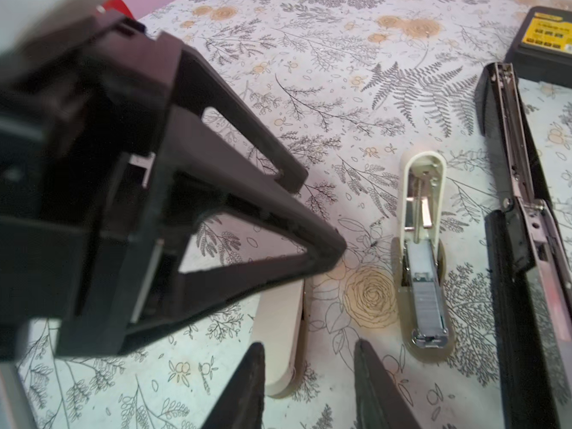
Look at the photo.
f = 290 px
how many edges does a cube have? 12 edges
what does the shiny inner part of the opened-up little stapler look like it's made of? silver metal
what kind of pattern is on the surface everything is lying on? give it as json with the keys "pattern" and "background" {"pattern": "leaves and flowers", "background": "white"}
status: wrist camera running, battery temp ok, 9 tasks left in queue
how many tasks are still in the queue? 9 tasks
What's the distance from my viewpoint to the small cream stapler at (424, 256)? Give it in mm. 170
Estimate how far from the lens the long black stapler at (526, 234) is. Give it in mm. 155
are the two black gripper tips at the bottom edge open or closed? open
